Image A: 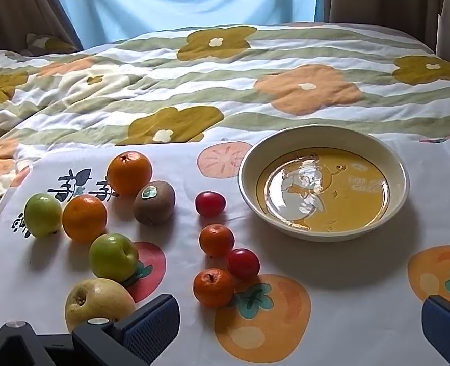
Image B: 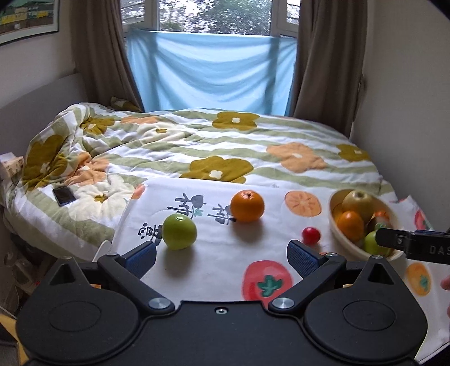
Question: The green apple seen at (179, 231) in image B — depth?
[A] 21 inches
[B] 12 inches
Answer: B

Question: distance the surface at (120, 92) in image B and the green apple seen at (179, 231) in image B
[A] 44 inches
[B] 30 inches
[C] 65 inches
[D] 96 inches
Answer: C

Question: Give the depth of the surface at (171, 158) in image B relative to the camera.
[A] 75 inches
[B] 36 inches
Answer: B

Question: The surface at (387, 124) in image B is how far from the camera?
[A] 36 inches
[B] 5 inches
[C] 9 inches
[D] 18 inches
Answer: A

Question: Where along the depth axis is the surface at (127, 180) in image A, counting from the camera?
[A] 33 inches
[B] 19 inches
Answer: B

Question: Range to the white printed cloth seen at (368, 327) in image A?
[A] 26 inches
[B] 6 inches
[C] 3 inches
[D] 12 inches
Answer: D

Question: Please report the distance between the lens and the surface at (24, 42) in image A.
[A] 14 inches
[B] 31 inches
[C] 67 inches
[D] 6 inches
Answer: C

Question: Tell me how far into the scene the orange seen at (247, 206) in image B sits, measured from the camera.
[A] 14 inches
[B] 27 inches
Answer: A

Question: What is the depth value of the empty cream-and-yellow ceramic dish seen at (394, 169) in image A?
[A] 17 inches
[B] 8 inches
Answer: A

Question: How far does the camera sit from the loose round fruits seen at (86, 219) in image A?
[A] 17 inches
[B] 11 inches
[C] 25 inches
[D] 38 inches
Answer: A

